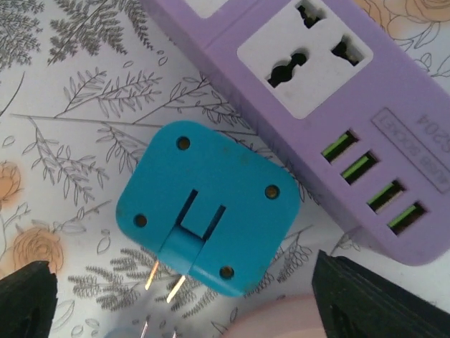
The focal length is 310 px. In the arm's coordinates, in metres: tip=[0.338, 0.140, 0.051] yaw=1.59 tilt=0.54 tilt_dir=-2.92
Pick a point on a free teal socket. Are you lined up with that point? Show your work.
Free teal socket: pixel (207, 208)
Where the gripper would land: (199, 260)
Gap right in the image ≈ 0.003 m
Gap up in the image ≈ 0.021 m
Image right, in the arm's axes = (cos(yaw), sin(yaw)) = (cos(1.59), sin(1.59)) = (-0.019, 1.000)
Image up, in the arm's axes = (-sin(yaw), cos(yaw)) = (-1.000, -0.019)
Move = gap right · image right + gap up · image up = 0.003 · (-0.019, 1.000) + 0.021 · (-1.000, -0.019) = (-0.021, 0.003) m
Goal = tip + move = (0.338, 0.140) + (-0.021, 0.003) = (0.317, 0.143) m
Distance to move = √((-0.021)² + 0.003²) = 0.021 m
Lined up (within 0.02 m)? 0.021 ≥ 0.02, so no
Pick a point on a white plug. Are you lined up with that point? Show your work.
White plug: pixel (304, 54)
Where the gripper would land: (199, 260)
Gap right in the image ≈ 0.040 m
Gap up in the image ≈ 0.075 m
Image right, in the arm's axes = (cos(yaw), sin(yaw)) = (cos(1.59), sin(1.59)) = (-0.019, 1.000)
Image up, in the arm's axes = (-sin(yaw), cos(yaw)) = (-1.000, -0.019)
Move = gap right · image right + gap up · image up = 0.040 · (-0.019, 1.000) + 0.075 · (-1.000, -0.019) = (-0.076, 0.039) m
Goal = tip + move = (0.338, 0.140) + (-0.076, 0.039) = (0.262, 0.179) m
Distance to move = √((-0.076)² + 0.039²) = 0.085 m
Lined up (within 0.02 m)? 0.085 ≥ 0.02, so no
